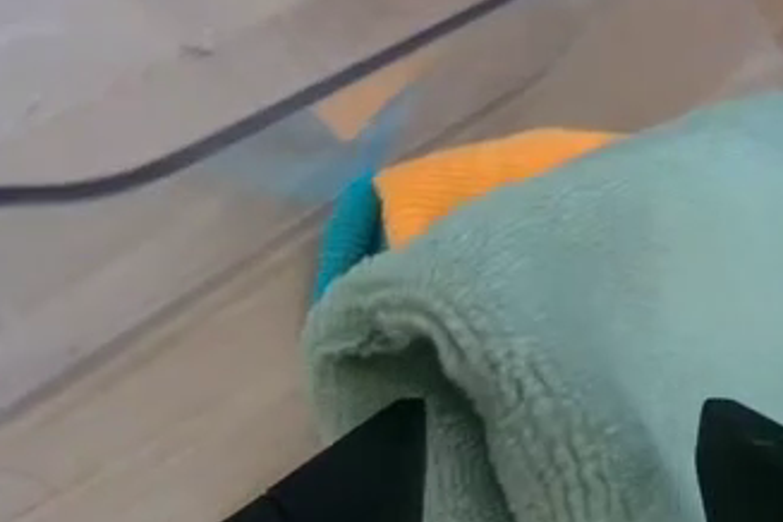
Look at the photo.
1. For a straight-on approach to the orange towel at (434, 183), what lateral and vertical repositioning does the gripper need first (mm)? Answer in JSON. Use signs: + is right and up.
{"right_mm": -23, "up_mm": 23}
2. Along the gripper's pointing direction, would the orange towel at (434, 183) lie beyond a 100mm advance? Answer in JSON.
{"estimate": false}
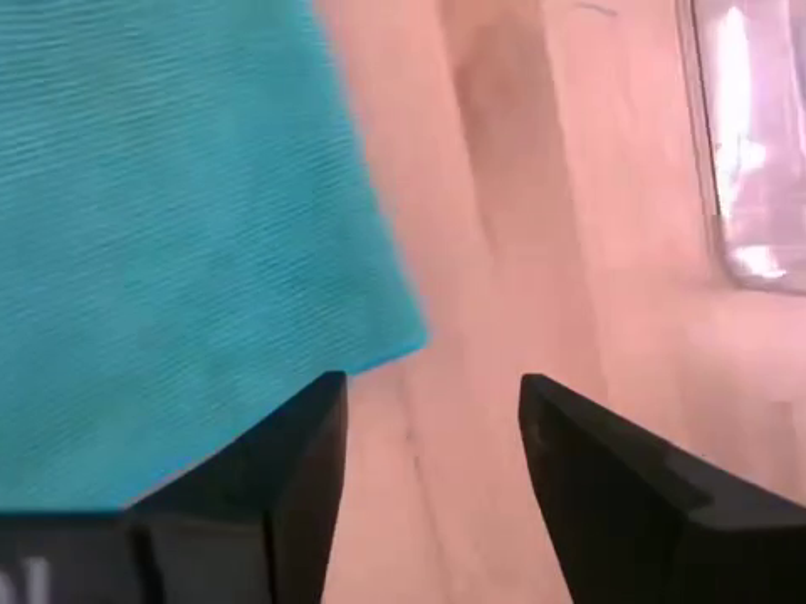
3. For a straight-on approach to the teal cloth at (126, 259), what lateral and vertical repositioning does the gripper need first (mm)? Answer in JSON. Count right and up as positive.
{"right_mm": -83, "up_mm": 14}
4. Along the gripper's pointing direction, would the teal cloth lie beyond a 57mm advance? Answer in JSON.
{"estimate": false}
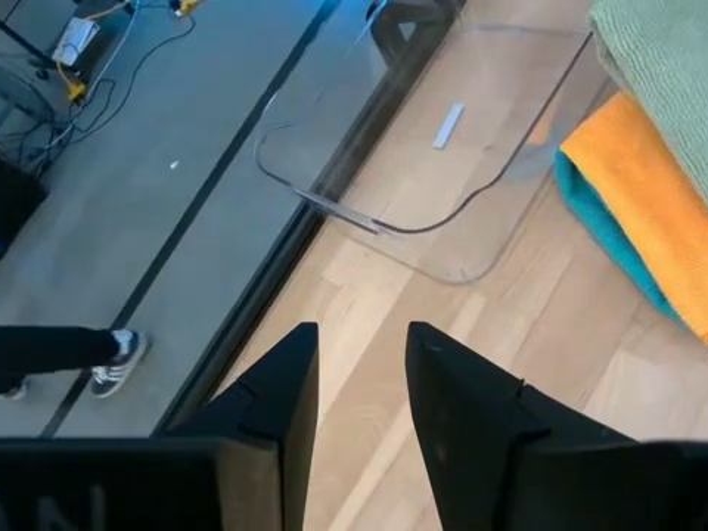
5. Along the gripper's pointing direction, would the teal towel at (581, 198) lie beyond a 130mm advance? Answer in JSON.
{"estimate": true}
